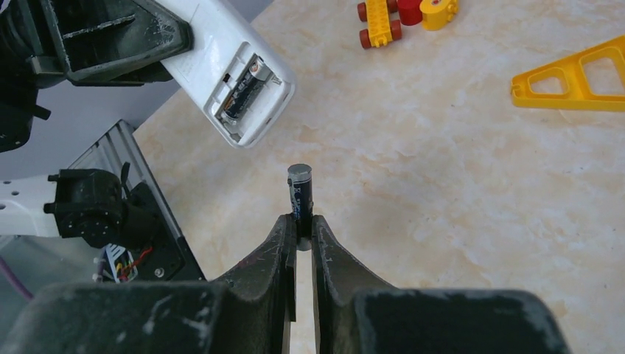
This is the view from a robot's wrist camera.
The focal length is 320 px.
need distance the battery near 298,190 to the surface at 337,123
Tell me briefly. Around 13.7 inches.
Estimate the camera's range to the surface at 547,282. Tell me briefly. Close to 11.7 inches.
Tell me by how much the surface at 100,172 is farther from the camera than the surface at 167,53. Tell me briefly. That's about 9.8 inches.
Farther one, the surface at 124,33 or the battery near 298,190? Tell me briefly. I'd go with the surface at 124,33.
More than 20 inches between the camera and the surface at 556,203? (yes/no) no
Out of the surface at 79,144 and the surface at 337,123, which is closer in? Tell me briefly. That's the surface at 337,123.
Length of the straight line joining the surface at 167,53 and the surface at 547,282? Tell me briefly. roughly 14.3 inches
